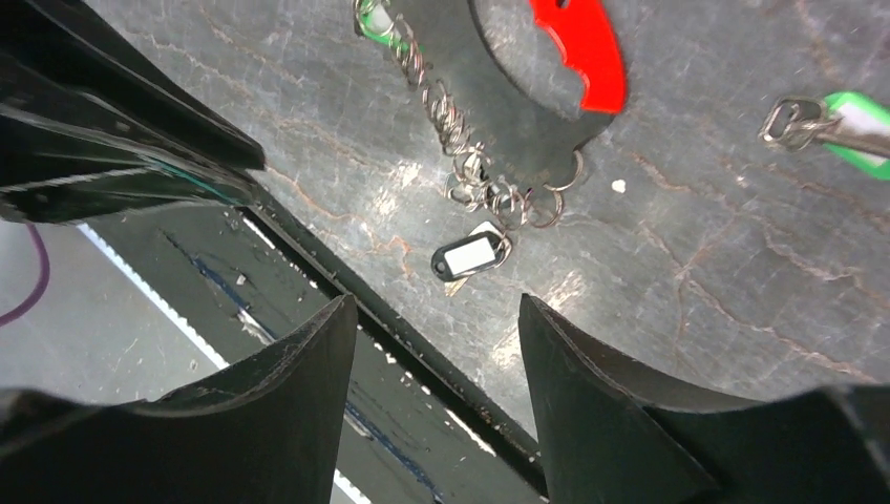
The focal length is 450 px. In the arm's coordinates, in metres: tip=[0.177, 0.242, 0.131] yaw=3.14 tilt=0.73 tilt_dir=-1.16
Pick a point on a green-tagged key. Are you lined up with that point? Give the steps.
Green-tagged key: at (842, 121)
Going straight down, the gripper lands at: (510, 237)
Gap right in the picture ≈ 0.145 m
Gap up in the picture ≈ 0.060 m
Picture right, in the arm's axes = (cos(yaw), sin(yaw)) = (cos(3.14), sin(3.14)) = (-1.000, 0.002)
Picture up, in the arm's axes = (-sin(yaw), cos(yaw)) = (-0.002, -1.000)
Move = gap right × picture right + gap up × picture up = 0.145 × (-1.000, 0.002) + 0.060 × (-0.002, -1.000) = (-0.145, -0.060) m
New position = tip + move = (0.177, 0.242) + (-0.145, -0.060) = (0.032, 0.182) m
Length of the move = √((-0.145)² + (-0.060)²) = 0.157 m
Lined up (within 0.02 m)? 0.157 ≥ 0.02, so no
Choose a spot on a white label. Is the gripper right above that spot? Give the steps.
White label: at (465, 257)
Going straight down, the gripper lands at: (510, 237)
Gap right in the picture ≈ -0.027 m
Gap up in the picture ≈ -0.014 m
Picture right, in the arm's axes = (cos(yaw), sin(yaw)) = (cos(3.14), sin(3.14)) = (-1.000, 0.002)
Picture up, in the arm's axes = (-sin(yaw), cos(yaw)) = (-0.002, -1.000)
Move = gap right × picture right + gap up × picture up = -0.027 × (-1.000, 0.002) + (-0.014) × (-0.002, -1.000) = (0.027, 0.014) m
New position = tip + move = (0.177, 0.242) + (0.027, 0.014) = (0.204, 0.256) m
Length of the move = √(0.027² + 0.014²) = 0.030 m
Lined up (within 0.02 m)? 0.030 ≥ 0.02, so no
